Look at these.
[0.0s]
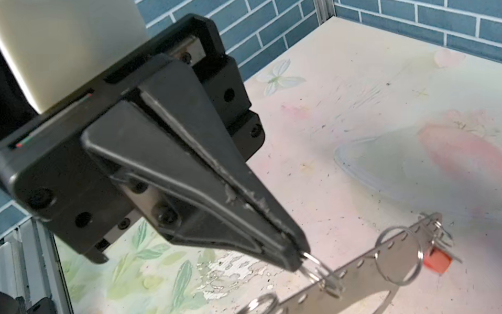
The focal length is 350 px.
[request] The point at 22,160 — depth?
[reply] 0.11m
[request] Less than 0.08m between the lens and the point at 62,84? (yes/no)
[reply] No
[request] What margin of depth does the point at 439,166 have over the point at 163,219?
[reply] 0.31m
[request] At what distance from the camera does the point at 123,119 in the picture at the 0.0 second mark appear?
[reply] 0.12m
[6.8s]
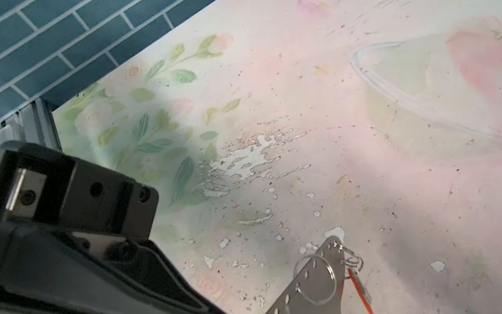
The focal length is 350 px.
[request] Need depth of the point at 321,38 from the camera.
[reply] 0.52m
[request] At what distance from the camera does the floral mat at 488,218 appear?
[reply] 0.32m
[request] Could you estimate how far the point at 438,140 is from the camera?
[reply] 0.37m
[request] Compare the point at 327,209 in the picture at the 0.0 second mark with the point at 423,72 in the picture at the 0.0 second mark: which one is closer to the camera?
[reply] The point at 327,209 in the picture at the 0.0 second mark
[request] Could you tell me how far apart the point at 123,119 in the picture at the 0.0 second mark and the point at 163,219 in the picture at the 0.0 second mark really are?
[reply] 0.04m
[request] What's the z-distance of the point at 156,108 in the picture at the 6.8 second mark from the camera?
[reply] 0.57m
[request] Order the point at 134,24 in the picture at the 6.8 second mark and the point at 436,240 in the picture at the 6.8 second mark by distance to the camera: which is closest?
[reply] The point at 436,240 in the picture at the 6.8 second mark
